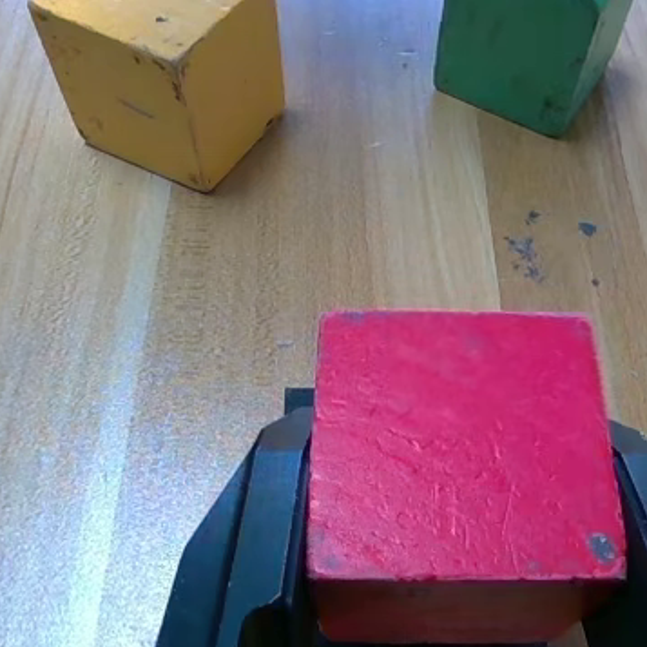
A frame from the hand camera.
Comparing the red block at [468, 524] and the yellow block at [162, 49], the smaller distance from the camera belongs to the red block.
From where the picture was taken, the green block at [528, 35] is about 17.7 cm away.
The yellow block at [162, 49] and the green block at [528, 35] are 8.9 cm apart.
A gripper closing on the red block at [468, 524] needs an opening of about 4.1 cm.
